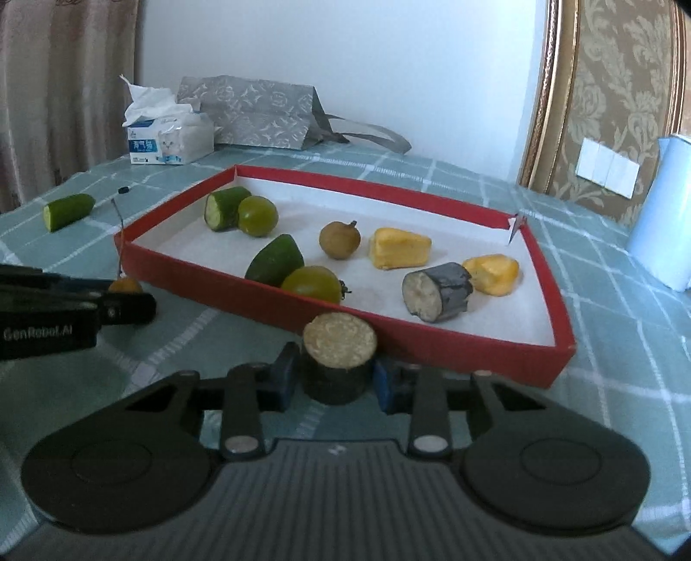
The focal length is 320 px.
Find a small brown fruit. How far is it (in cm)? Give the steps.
Position in the image: (339, 240)
Edge pixels: (319, 241), (360, 240)
Size in the image = √((360 - 319)² + (241 - 240)²) = 41 px
True size ≈ 3.2 cm
Distance = focal length × true size / size in the image = 320 × 3.2 / 41 = 25.0 cm
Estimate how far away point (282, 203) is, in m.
0.331
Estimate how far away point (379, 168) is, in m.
0.487
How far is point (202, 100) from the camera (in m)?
0.497
